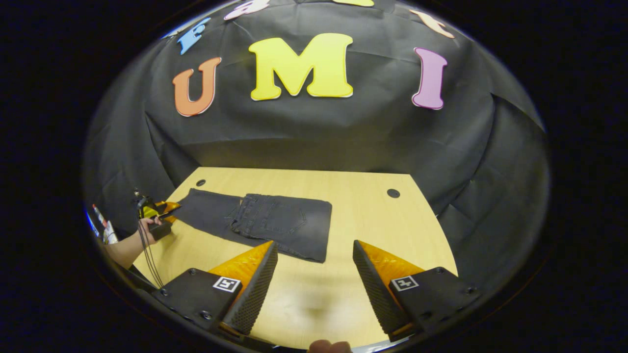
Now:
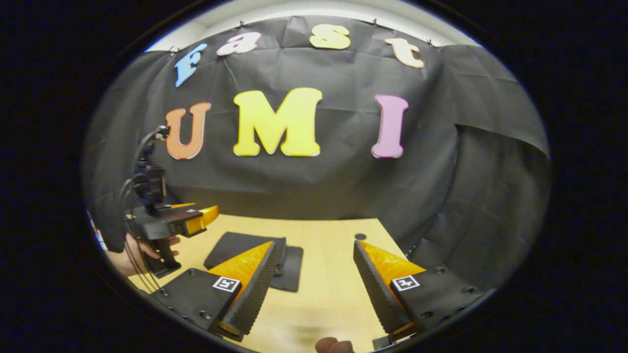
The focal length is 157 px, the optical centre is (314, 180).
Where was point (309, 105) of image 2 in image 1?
[338, 47]
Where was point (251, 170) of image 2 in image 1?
[271, 116]
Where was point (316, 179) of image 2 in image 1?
[348, 125]
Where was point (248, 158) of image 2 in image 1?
[268, 102]
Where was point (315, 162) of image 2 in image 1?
[347, 105]
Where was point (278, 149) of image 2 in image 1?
[304, 90]
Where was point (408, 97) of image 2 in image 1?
[446, 57]
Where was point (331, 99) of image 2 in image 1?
[363, 44]
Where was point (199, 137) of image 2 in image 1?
[210, 90]
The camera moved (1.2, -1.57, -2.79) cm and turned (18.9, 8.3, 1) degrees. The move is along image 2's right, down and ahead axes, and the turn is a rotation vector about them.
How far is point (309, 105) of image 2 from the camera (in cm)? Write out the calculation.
In image 1: (338, 47)
Lens distortion: too large to triangulate
Estimated depth ~ 21.7 cm
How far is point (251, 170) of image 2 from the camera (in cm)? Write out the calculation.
In image 1: (271, 116)
Lens distortion: too large to triangulate
Estimated depth ~ 24.5 cm
